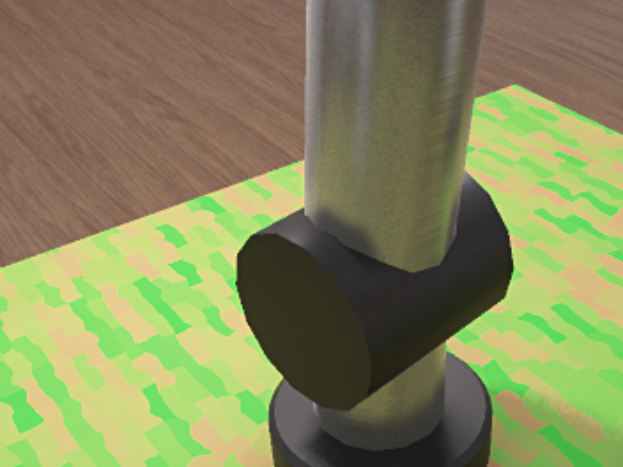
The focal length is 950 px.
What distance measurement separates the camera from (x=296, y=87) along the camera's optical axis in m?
2.53

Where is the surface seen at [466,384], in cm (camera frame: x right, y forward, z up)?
(9.0, 54.3, -8.8)

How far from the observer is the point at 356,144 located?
40.0 centimetres

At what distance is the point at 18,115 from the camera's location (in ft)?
8.12

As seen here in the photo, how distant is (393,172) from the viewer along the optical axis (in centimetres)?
40.5

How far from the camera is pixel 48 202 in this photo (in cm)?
210.0

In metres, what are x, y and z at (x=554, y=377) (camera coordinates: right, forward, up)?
(0.155, 0.594, -0.092)

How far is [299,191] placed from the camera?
81.0 centimetres

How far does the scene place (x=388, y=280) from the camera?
0.43 meters

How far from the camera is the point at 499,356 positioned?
615 mm

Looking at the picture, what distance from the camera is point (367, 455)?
0.50 metres

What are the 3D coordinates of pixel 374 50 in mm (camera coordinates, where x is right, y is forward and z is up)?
(25, 372, 71)
